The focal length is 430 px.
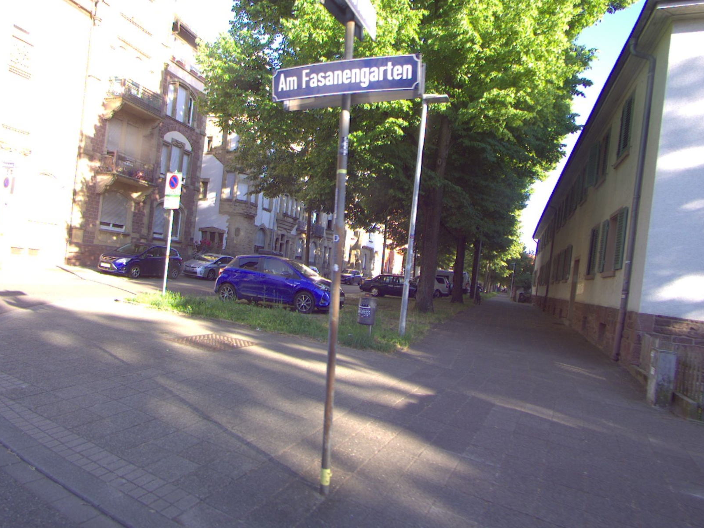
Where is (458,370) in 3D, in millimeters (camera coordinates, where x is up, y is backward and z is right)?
(-1582, -6750, 1632)

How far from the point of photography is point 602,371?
824 cm

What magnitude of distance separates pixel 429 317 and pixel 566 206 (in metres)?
13.0

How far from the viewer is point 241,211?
33.0 meters

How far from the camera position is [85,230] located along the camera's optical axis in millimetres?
20232

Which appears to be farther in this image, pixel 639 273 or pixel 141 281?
pixel 141 281

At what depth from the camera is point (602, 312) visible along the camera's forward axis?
1129 cm

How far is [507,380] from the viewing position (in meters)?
6.47

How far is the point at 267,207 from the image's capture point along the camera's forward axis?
121ft

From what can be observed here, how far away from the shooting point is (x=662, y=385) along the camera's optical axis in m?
6.06

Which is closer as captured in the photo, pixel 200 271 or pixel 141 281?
pixel 141 281

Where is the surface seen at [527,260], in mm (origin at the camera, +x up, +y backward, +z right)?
(447, -70652, 27739)

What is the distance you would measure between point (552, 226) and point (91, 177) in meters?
27.1

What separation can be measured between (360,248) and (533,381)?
177ft

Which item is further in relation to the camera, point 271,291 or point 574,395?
point 271,291

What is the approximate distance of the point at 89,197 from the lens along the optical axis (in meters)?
20.4

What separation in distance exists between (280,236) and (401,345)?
31810 millimetres

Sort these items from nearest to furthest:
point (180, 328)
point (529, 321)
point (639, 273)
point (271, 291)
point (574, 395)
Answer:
point (574, 395) → point (180, 328) → point (639, 273) → point (271, 291) → point (529, 321)

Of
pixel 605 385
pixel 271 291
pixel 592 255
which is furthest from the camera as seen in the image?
pixel 592 255

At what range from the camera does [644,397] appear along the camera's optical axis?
6691mm

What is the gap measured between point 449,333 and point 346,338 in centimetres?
387

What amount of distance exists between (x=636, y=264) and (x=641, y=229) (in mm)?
684

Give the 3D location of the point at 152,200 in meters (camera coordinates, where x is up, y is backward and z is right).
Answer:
(3.52, -24.44, -11.47)
